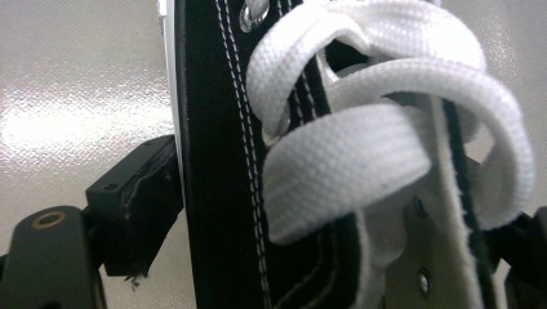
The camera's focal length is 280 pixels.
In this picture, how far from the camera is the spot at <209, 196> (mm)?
Around 81 mm.
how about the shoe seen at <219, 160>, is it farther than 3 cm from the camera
Yes.
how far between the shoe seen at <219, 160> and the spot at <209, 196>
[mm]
Around 11 mm.
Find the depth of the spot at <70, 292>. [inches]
Around 1.9 in.
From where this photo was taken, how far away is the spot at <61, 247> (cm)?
Around 5.9 cm.
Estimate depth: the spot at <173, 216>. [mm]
Around 89 mm.
